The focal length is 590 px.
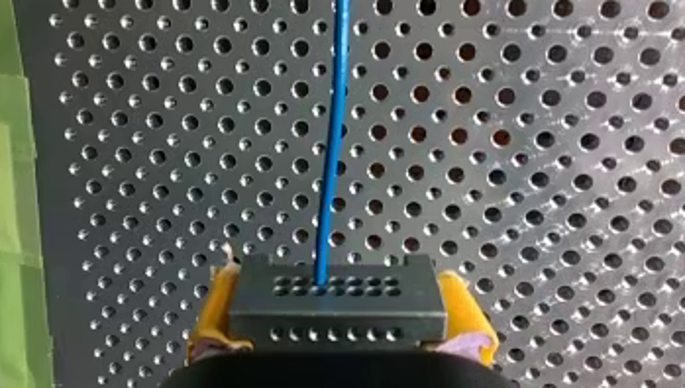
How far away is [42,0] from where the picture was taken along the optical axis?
1.002 feet

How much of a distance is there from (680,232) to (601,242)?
0.036m

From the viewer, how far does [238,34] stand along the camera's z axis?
0.969 ft

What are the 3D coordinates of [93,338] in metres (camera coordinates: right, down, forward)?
(-0.157, 0.091, 0.368)

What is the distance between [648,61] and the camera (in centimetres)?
27.3

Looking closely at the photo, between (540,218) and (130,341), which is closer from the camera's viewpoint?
(540,218)

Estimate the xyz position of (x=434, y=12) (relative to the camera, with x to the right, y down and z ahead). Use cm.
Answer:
(4.3, -8.5, 27.9)

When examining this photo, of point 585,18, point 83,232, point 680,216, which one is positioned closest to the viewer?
point 585,18

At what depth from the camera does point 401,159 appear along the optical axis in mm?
303

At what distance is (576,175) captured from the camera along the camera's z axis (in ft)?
0.959

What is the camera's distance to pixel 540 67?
280 mm

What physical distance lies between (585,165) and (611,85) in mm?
39

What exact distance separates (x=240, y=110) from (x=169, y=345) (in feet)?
0.518

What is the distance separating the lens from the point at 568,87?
28.1cm

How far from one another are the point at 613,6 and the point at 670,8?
0.023m

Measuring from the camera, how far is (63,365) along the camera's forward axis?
378 mm

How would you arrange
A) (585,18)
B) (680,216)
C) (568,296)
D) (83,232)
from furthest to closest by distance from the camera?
(83,232), (568,296), (680,216), (585,18)

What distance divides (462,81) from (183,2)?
145 mm

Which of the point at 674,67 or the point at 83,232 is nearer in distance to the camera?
the point at 674,67

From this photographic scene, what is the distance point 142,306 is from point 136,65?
14.4 cm

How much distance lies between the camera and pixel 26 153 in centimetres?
33.4

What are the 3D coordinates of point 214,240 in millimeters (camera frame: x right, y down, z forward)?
(-72, 26, 333)

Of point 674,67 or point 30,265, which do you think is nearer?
point 674,67
